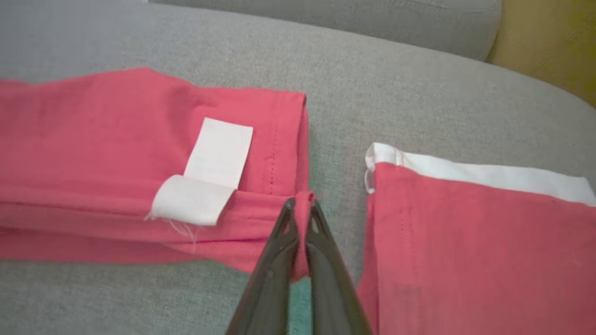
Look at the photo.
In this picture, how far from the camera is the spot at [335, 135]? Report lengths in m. 0.166 m
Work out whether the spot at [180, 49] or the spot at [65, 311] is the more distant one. The spot at [180, 49]
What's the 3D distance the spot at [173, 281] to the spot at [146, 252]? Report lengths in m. 0.022 m
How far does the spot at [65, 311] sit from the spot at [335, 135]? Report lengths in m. 0.193 m
